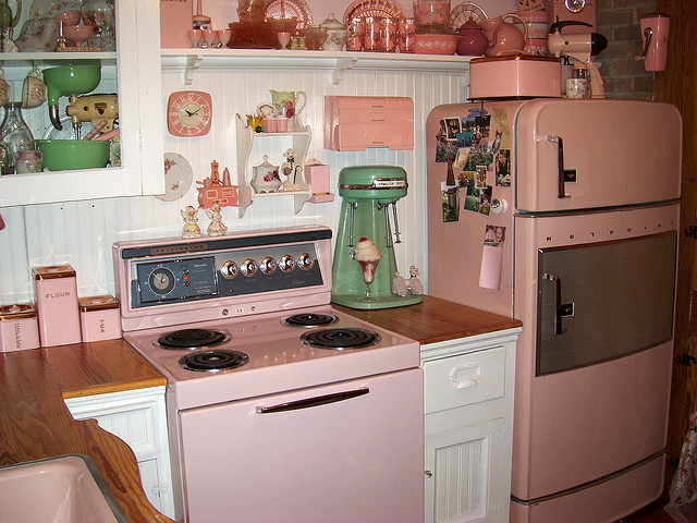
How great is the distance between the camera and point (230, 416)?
6.29ft

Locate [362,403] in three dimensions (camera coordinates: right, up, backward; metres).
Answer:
(0.04, -0.39, -2.10)

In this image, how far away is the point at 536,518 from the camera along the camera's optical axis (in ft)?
8.37

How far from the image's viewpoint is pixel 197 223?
2561mm

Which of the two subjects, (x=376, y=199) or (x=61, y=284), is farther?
(x=376, y=199)

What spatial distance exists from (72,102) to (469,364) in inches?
55.6

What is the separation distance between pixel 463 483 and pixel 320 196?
107 centimetres

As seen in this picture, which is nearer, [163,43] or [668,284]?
[163,43]

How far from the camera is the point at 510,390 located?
8.15 feet

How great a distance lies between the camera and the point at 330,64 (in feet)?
8.63

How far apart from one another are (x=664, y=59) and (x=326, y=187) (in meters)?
1.41

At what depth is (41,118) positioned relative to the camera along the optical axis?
2111mm

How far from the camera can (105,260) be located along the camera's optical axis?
2.45 m

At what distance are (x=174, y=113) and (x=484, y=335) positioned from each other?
1219mm

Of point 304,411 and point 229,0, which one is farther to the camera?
point 229,0

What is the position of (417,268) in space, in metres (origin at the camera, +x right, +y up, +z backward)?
(0.27, -0.03, -2.95)

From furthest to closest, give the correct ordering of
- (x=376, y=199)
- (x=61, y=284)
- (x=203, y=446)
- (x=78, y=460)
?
1. (x=376, y=199)
2. (x=61, y=284)
3. (x=203, y=446)
4. (x=78, y=460)

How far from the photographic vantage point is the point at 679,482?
8.70 ft

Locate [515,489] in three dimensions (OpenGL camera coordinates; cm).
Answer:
(56, -77, -255)

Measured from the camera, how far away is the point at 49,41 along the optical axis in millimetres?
2031

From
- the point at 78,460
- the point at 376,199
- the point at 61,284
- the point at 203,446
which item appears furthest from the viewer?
the point at 376,199

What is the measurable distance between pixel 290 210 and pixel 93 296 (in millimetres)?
742

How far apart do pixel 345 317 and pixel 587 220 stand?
33.5 inches
